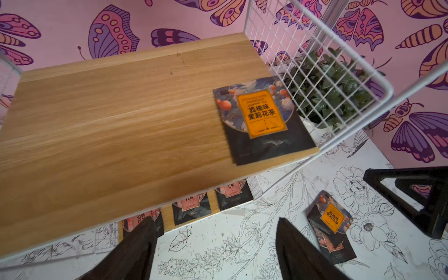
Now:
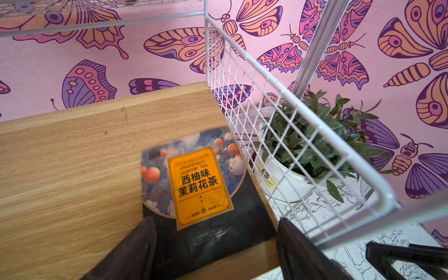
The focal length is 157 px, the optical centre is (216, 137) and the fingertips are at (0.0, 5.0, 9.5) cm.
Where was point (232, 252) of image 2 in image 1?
[288, 152]
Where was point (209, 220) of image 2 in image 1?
[271, 134]
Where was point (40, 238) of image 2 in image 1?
[154, 138]
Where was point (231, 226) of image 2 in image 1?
[286, 139]
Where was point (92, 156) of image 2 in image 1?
[168, 90]
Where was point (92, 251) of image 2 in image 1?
[192, 145]
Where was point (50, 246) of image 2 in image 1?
[164, 142]
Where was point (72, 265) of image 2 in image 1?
[182, 151]
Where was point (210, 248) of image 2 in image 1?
[273, 149]
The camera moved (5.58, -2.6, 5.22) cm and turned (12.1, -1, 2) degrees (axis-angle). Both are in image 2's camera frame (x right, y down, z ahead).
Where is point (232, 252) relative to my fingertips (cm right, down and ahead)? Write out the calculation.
Same point in image 1: (288, 152)
Lens distortion: small, but non-square pixels can throw off triangulation
Depth ≈ 9.2 cm
Right of the camera ≈ 0.9 cm
Down from the camera ≈ 6.3 cm
Offset = (right, down, depth) − fingertips = (0.9, 6.3, 9.2) − (0.0, 5.0, 9.5) = (0.9, 1.3, -0.3) cm
Between the fingers? yes
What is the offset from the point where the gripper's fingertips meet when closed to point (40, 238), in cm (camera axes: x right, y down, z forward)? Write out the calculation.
Same point in image 1: (154, 138)
Lens distortion: small
Without the rotation = (154, 138) rotated by (-12.1, 1, -2) degrees = (156, 174)
Parallax in x = 156 − 40 = 116 px
Pixels from centre = 156 − 216 = -60 px
Depth = (focal length × move right − pixels from centre × move ahead) ÷ parallax = (157 × 5.58 − (-60) × 5.22) ÷ 116 = (876.06 − (-313.2)) ÷ 116 = 1189.26 ÷ 116 = 10.3 cm
Right of the camera ≈ -11.6 cm
Down from the camera ≈ 6.3 cm
Offset = (right, down, depth) − fingertips = (-11.6, 6.3, 10.3) − (0.0, 5.0, 9.5) = (-11.6, 1.3, 0.8) cm
Between the fingers? no
